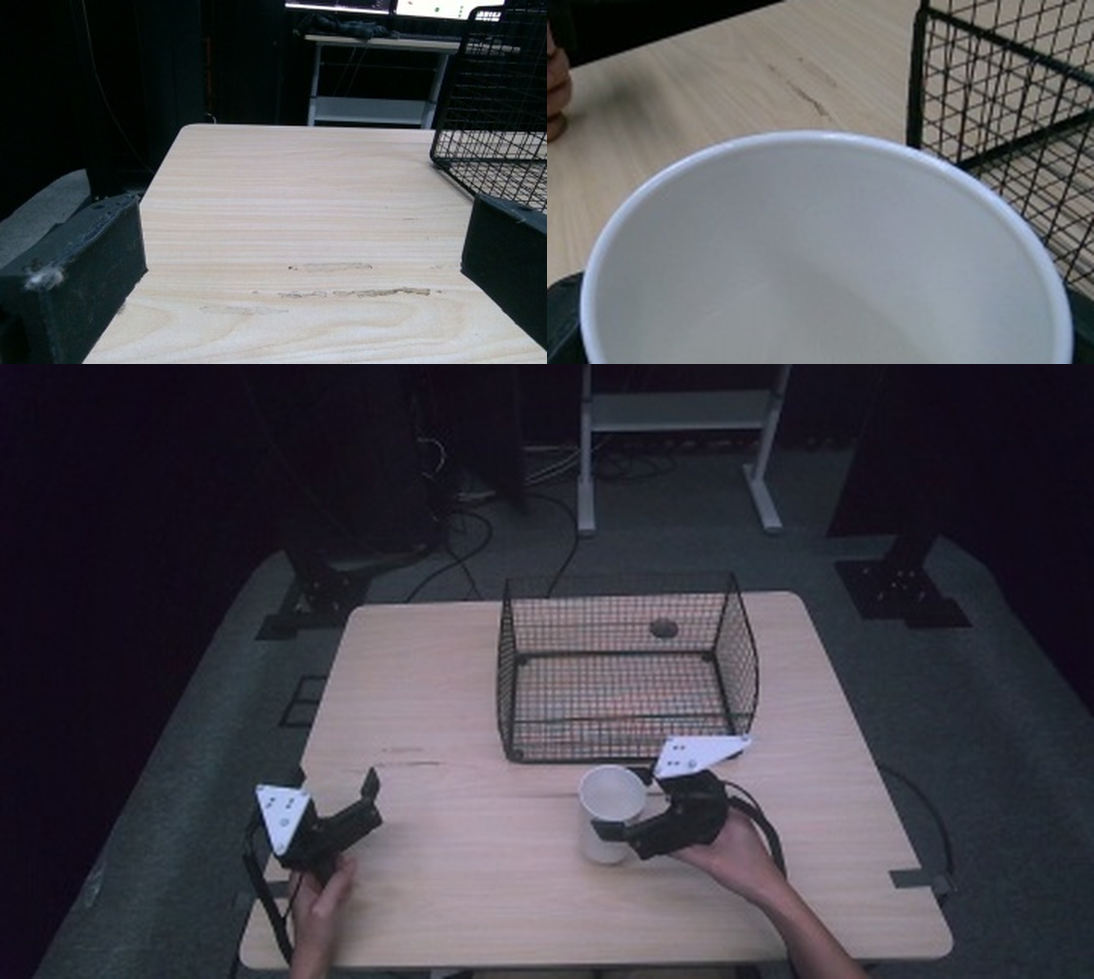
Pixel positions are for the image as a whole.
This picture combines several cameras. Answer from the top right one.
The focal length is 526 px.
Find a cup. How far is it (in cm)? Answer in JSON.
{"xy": [822, 321], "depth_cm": 11.6}
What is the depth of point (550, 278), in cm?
27.7
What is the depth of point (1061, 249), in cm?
24.4
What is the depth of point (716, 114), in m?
0.370
